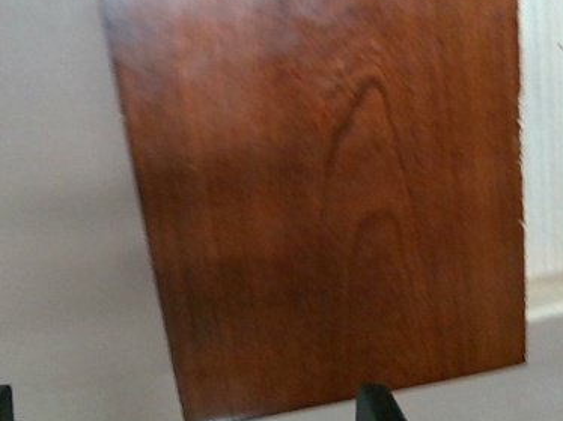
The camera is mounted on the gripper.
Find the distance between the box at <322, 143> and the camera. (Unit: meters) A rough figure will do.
Around 0.38 m.
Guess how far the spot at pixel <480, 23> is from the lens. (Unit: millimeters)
About 374 mm from the camera.
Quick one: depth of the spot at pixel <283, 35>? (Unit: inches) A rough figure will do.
14 in or so.
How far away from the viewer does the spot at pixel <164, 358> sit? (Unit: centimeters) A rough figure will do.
Looks like 63 cm.
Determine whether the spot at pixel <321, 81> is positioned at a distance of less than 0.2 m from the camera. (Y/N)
N
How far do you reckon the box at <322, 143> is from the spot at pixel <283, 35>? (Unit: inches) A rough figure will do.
Best guess: 3 in.
